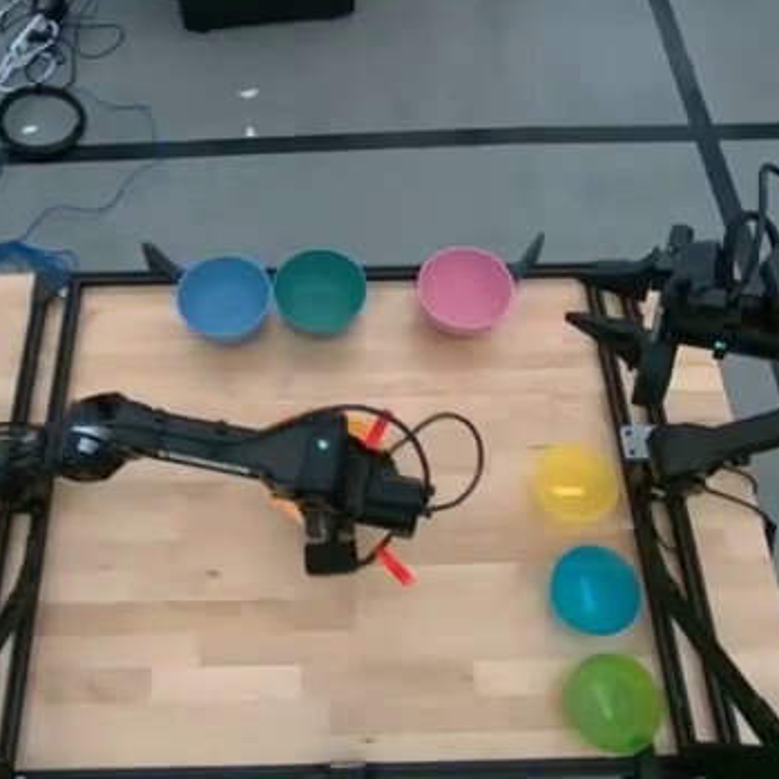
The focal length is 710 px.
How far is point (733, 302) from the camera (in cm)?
62.8
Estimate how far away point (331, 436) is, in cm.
65.7
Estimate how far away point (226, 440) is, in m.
0.663
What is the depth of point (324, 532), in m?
0.829
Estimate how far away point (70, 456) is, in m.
0.705
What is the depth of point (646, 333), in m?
0.646
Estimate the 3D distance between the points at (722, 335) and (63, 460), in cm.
63.3
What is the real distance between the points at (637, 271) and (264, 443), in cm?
39.1
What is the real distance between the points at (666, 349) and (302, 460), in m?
0.333
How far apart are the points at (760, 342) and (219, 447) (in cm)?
49.0
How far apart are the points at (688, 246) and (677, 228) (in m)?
0.078
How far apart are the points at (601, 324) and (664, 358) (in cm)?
7.0
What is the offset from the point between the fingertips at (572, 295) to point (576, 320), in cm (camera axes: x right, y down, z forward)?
-0.2, 2.6, -1.9
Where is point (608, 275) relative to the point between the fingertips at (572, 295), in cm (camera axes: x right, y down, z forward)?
3.3, -1.9, -0.6
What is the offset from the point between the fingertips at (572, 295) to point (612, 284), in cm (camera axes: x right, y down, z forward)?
4.1, -1.2, 0.4
